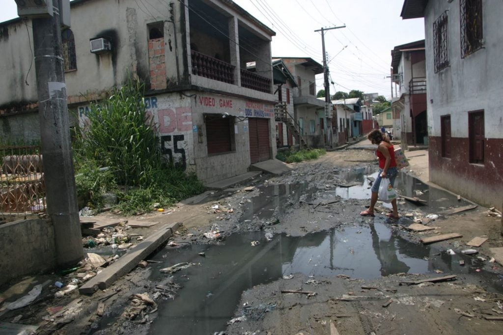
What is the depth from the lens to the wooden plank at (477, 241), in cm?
525.0
